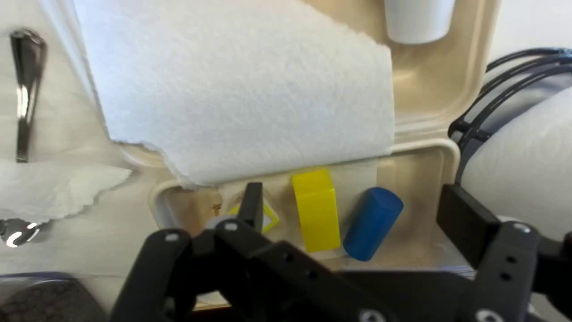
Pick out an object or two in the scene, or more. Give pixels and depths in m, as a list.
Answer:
- white cup (418,19): 0.189 m
- blue block (372,223): 0.263 m
- beige takeout container (440,145): 0.230 m
- spoon (27,94): 0.224 m
- yellow block (317,214): 0.250 m

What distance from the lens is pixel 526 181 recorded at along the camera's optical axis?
7.73 inches

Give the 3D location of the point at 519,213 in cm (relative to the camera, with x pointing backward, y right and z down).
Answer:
(-20.1, 14.2, 3.1)

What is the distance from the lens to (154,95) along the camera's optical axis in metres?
0.202

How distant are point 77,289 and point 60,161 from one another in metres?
0.136

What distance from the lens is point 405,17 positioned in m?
0.191

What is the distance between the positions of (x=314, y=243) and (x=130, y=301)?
0.196 metres

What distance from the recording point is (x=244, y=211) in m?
0.129

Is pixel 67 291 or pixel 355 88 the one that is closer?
pixel 355 88

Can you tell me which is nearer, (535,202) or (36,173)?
(535,202)

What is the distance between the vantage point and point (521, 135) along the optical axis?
20.6cm

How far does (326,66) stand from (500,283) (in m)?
0.171

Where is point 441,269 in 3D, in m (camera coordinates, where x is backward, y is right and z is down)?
(-0.318, 0.149, 0.104)

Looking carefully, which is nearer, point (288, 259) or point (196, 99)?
point (288, 259)

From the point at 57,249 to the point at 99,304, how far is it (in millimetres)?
79

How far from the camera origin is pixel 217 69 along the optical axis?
0.209m

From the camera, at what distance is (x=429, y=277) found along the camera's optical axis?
0.308ft

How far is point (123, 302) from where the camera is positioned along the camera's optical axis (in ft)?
0.268
